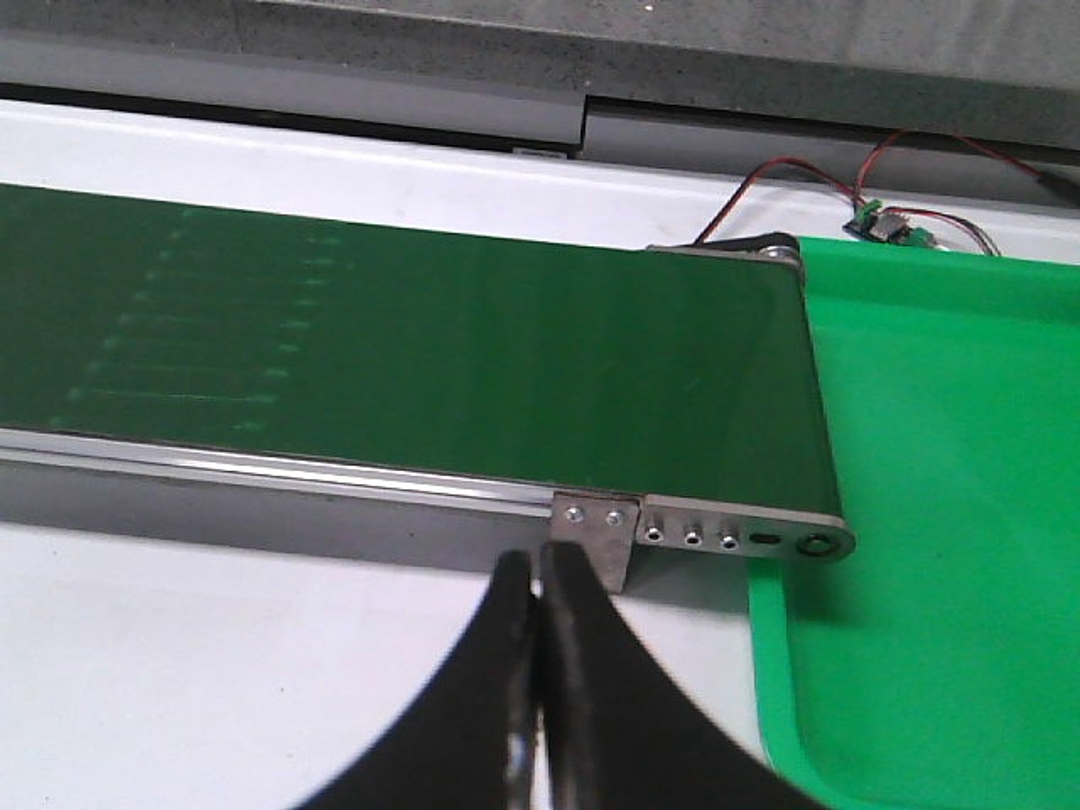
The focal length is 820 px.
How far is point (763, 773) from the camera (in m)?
0.065
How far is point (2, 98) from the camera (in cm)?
54.7
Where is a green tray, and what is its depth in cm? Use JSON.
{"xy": [920, 658], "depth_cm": 33.5}
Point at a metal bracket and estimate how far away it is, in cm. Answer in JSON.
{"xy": [598, 522], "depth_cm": 31.8}
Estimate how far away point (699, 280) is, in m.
0.380
